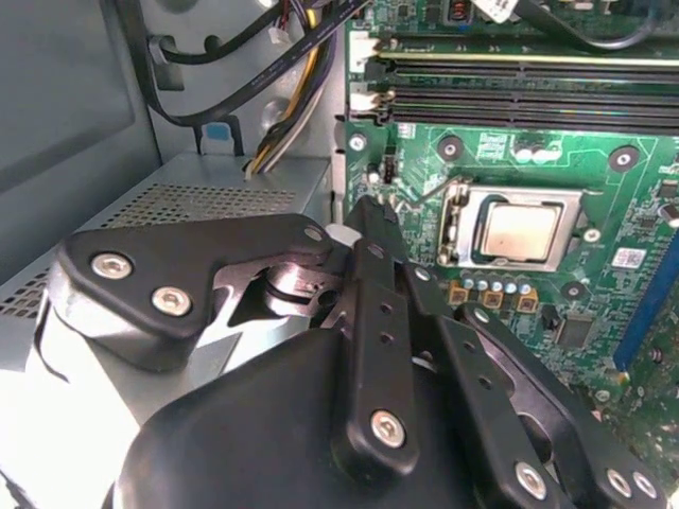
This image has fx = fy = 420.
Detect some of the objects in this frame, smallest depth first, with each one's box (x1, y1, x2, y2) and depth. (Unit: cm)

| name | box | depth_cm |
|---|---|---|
| black cable | [513, 0, 663, 53] | 14.4 |
| green computer motherboard | [344, 0, 679, 493] | 19.8 |
| black cable | [117, 0, 369, 127] | 19.8 |
| black cable | [160, 2, 283, 66] | 20.1 |

